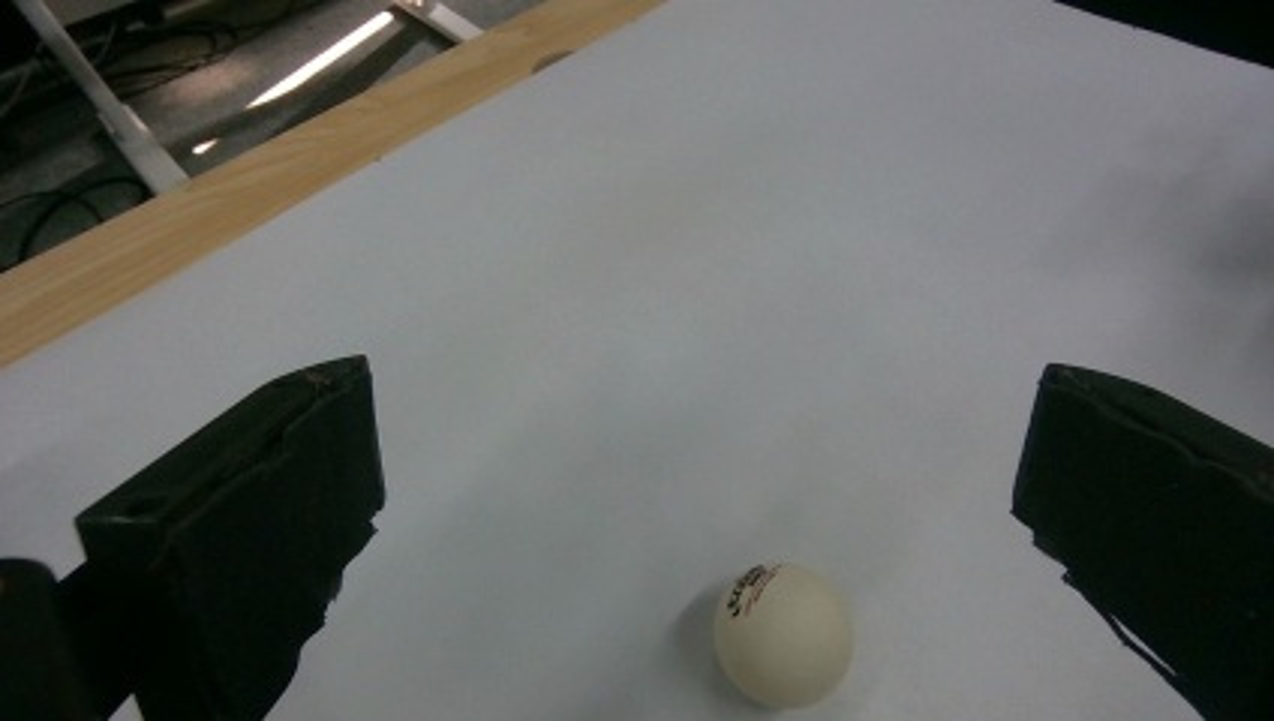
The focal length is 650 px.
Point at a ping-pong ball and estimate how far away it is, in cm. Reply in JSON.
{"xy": [785, 635], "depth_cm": 17.6}
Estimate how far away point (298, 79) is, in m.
1.543
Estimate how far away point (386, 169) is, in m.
0.352
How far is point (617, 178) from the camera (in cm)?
34.2
